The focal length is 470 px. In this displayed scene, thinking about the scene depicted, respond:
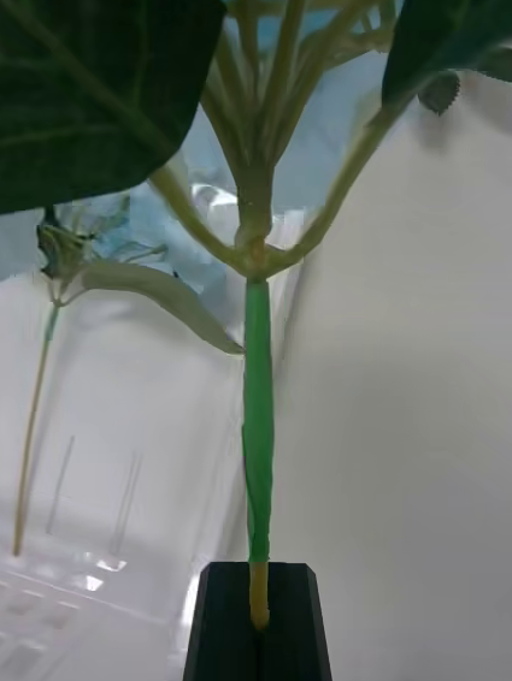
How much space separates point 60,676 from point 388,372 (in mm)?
262

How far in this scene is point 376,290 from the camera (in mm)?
321

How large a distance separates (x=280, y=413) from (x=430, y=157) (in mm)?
204

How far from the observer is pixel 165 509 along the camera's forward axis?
1.054 ft

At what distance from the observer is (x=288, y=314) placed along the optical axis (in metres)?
0.325

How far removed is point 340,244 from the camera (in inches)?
12.78

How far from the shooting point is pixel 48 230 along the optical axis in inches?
11.60

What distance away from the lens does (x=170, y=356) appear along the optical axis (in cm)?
32.6

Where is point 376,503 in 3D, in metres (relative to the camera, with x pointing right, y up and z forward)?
(0.081, -0.110, 0.315)

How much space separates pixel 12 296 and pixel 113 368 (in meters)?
0.091

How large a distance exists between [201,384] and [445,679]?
0.254 meters

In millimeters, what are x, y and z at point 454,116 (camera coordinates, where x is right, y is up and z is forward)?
(137, 155, 321)

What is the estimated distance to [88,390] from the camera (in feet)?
1.081

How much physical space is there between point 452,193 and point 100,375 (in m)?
0.272

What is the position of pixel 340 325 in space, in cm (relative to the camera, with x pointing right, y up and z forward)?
(5.8, 1.0, 32.2)

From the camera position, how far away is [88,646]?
280mm

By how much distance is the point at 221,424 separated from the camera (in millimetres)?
321

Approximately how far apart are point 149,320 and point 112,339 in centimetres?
3.0
